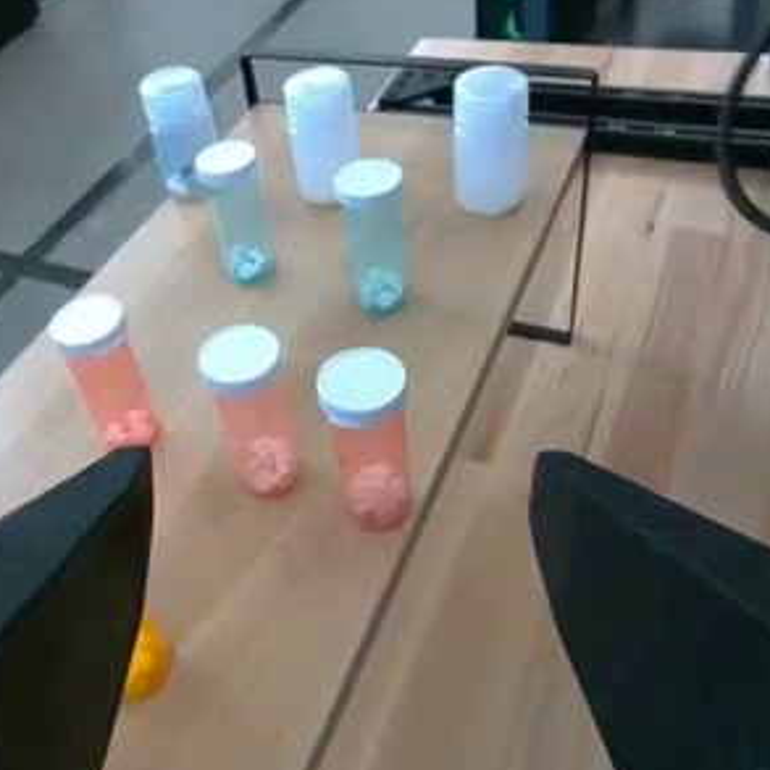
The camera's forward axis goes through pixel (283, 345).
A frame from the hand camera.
Please provide the camera-relative position of the white-capped pink bottle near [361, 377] as an (x, y, z) triple in metres, using the convention x right, y down, z forward. -> [0.023, 0.010, 0.250]
